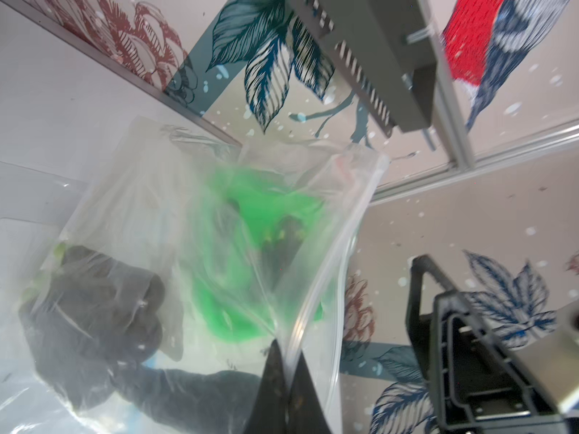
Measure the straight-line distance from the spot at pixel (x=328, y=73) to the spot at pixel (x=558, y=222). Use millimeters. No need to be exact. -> 566 mm
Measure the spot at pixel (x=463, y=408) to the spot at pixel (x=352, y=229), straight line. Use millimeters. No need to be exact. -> 164 mm
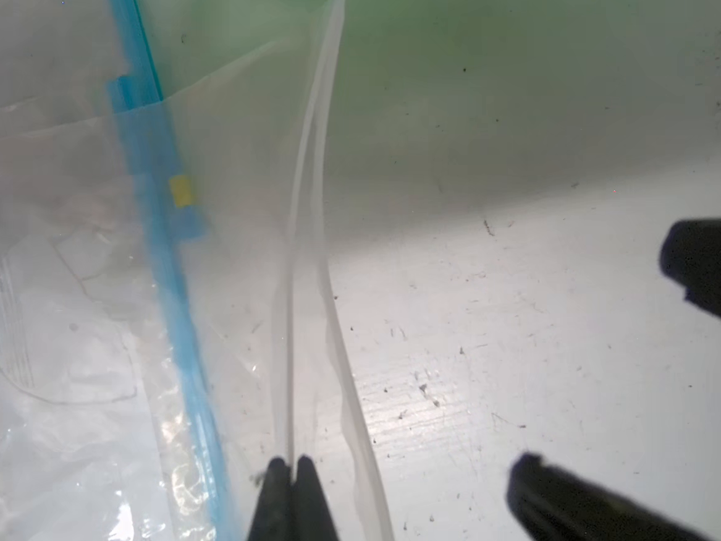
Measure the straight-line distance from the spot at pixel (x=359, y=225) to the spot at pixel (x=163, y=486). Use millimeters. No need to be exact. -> 154 mm
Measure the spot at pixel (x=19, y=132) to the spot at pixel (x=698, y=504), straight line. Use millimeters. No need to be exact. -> 378 mm
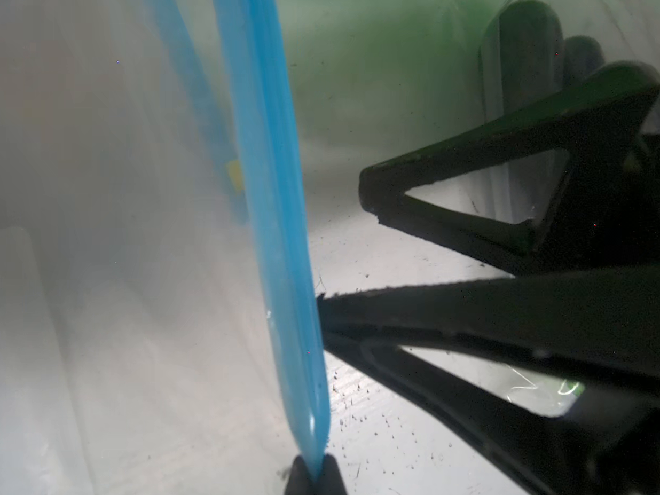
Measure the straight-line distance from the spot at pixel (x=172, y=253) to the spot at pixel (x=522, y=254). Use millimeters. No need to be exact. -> 146 mm
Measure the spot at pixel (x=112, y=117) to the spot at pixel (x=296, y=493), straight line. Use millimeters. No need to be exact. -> 160 mm
